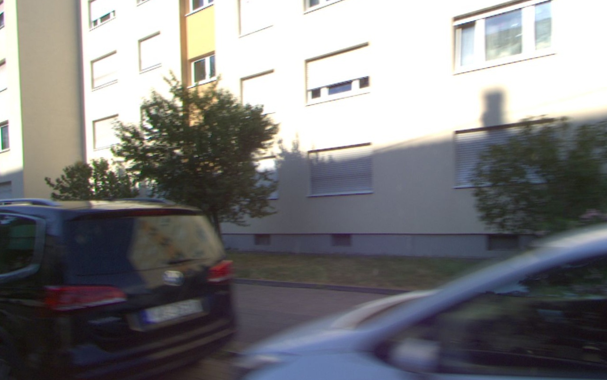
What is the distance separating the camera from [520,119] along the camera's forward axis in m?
10.4

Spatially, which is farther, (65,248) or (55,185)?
(55,185)

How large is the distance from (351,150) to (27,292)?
11.0 m

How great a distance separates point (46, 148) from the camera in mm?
23691

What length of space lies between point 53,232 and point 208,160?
341 inches

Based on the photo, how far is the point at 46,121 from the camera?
23.8 metres

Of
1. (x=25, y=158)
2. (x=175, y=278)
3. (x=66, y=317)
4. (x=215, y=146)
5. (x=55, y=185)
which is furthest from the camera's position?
(x=25, y=158)

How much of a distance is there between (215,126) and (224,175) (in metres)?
1.28

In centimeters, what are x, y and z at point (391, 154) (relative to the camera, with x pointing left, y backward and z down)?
(-247, -1281, -94)

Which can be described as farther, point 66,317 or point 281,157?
point 281,157

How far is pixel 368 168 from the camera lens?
13.4m

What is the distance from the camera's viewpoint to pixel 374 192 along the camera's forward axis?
1315cm

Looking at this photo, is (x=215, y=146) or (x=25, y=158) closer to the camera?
(x=215, y=146)

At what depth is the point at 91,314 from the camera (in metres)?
3.47

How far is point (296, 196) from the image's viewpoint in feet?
49.7

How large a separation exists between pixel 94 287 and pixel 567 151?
31.2 feet

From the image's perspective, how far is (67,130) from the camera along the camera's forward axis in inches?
961

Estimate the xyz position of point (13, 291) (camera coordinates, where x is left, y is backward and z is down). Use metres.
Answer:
(2.07, -3.59, 0.71)

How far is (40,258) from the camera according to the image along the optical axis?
3624 millimetres

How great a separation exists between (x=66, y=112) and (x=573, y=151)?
23.3 meters

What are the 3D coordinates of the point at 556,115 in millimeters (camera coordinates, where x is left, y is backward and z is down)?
(-5646, -9912, -1620)

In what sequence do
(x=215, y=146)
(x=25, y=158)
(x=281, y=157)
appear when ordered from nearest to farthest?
1. (x=215, y=146)
2. (x=281, y=157)
3. (x=25, y=158)

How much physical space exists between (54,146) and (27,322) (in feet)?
74.9
